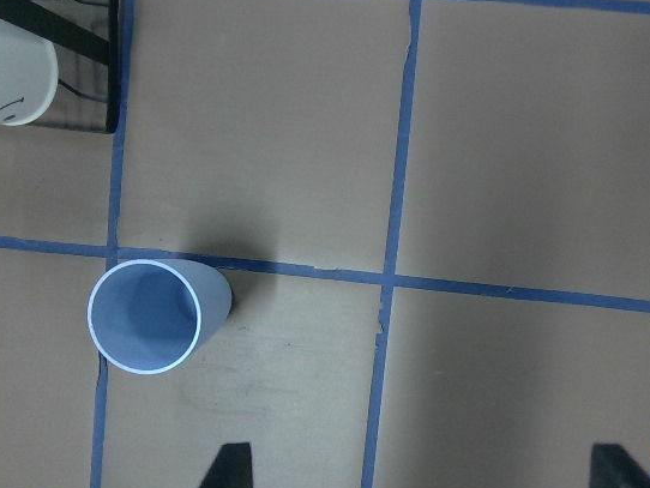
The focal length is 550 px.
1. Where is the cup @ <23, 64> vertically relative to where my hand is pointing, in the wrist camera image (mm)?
163 millimeters up
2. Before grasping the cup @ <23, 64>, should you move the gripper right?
no
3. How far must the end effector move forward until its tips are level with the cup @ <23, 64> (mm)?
222 millimeters
